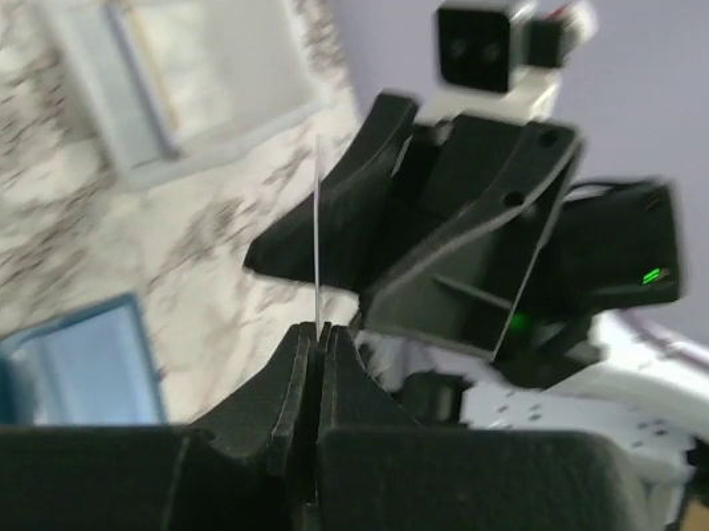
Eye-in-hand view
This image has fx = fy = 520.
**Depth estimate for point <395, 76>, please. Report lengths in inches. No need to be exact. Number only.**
27

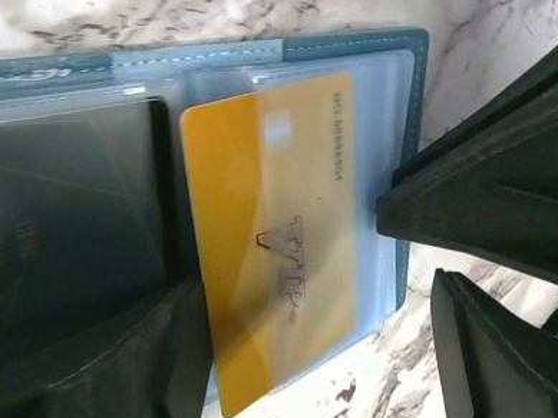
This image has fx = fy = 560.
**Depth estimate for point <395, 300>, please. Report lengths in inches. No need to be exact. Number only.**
8

